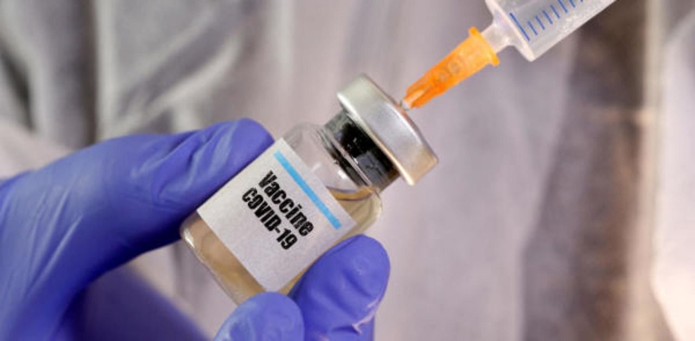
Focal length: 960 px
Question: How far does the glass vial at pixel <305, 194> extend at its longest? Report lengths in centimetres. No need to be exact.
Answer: 4 cm

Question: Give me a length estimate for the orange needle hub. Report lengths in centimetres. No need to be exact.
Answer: 2 cm

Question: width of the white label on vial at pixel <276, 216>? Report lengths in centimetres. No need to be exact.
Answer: 2 cm

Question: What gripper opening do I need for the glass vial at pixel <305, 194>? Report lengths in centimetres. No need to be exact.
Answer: 2 cm

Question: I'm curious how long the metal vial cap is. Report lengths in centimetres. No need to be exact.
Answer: 2 cm

